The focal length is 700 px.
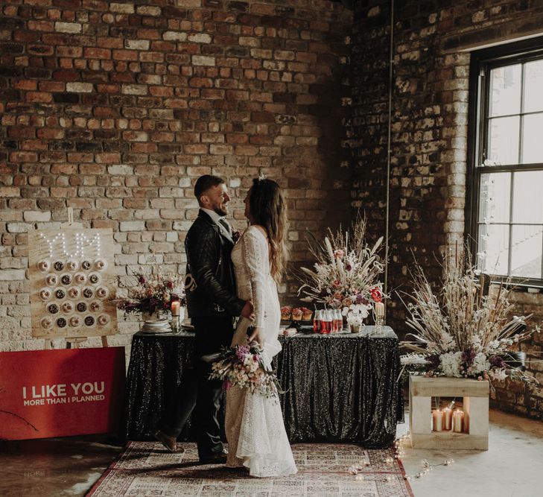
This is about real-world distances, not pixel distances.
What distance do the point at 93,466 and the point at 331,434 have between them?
4.99 ft

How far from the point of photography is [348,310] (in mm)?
4684

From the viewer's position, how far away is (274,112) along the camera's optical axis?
249 inches

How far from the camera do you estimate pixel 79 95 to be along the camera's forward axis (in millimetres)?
5820

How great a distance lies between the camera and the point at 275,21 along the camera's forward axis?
6262mm

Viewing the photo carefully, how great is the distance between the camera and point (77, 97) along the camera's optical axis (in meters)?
5.82

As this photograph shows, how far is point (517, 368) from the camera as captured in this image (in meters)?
4.56

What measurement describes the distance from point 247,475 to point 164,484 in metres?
0.48

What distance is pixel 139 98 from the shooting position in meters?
5.96

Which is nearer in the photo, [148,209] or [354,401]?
[354,401]

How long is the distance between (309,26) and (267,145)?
1.16m

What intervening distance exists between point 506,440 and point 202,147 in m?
3.42

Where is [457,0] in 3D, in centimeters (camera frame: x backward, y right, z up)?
(-557, 149, 199)

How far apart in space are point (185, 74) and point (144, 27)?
0.51m

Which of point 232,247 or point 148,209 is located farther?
point 148,209

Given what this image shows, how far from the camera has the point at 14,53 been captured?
5660 millimetres

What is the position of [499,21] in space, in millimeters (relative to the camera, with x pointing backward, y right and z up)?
(-5301, 1738, 1732)

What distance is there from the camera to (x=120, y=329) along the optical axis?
5.99 meters

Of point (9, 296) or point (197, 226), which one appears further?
point (9, 296)

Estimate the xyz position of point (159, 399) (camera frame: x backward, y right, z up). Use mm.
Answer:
(-4605, -740, -1002)

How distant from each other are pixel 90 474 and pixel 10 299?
2.16 m
